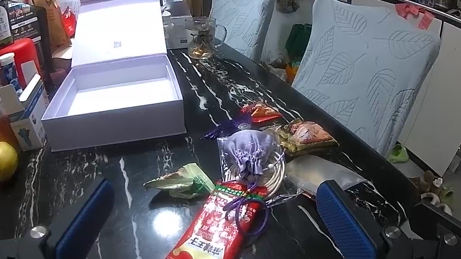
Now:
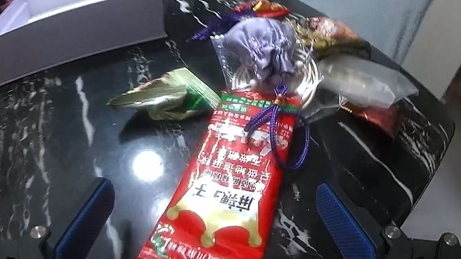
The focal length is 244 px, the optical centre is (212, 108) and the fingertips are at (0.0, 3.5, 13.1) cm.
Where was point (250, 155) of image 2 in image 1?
[225, 224]
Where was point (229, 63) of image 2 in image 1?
[225, 161]
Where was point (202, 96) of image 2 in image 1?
[203, 185]
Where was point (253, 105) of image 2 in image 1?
[233, 194]
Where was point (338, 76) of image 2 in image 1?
[299, 174]
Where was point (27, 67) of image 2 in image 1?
[80, 143]
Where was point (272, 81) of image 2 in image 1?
[248, 179]
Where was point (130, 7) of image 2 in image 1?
[159, 111]
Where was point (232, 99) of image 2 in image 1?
[221, 189]
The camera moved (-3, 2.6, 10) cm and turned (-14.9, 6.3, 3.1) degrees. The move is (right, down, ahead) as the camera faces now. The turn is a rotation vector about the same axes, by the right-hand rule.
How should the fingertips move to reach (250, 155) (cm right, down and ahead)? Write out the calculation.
In image 1: (225, 224)
Lens distortion: large, but it has little effect on this depth
Without the rotation = (225, 224) rotated by (14.9, -6.3, -3.1) degrees = (202, 153)
Disparity in x = 202 - 250 = -48 px
Pixels from centre = 202 - 212 = -10 px
Depth = (focal length · move right - pixels from centre · move ahead) / disparity = (244 · (-3) - (-10) · 10) / (-48) = (-732 - (-100)) / (-48) = -632 / (-48) = 13.2 cm
Right of the camera = (x - centre x) · depth / focal length = (250 - 212) · 13.2 / 244 = 2.1 cm
Down from the camera = (y - centre y) · depth / focal length = (155 - 108) · 13.2 / 244 = 2.5 cm
From the fingertips = (right, down, depth) - fingertips = (2.1, 2.5, 13.2) - (0.0, 3.5, 13.1) = (2.1, -1.0, 0.1) cm
Between the fingers? maybe
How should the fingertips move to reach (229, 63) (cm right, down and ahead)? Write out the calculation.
In image 1: (225, 161)
Lens distortion: small
Without the rotation = (225, 161) rotated by (14.9, -6.3, -3.1) degrees = (199, 97)
Disparity in y = 97 - 63 = 34 px
Pixels from centre = 97 - 108 = -11 px
Depth = (focal length · move down - pixels from centre · move ahead) / disparity = (244 · 2.6 - (-11) · 10) / 34 = (634.4 - (-110)) / 34 = 744.4 / 34 = 21.9 cm
Right of the camera = (x - centre x) · depth / focal length = (229 - 212) · 21.9 / 244 = 1.5 cm
Down from the camera = (y - centre y) · depth / focal length = (63 - 108) · 21.9 / 244 = -4.0 cm
From the fingertips = (right, down, depth) - fingertips = (1.5, -4.0, 21.9) - (0.0, 3.5, 13.1) = (1.5, -7.5, 8.8) cm
Between the fingers? no
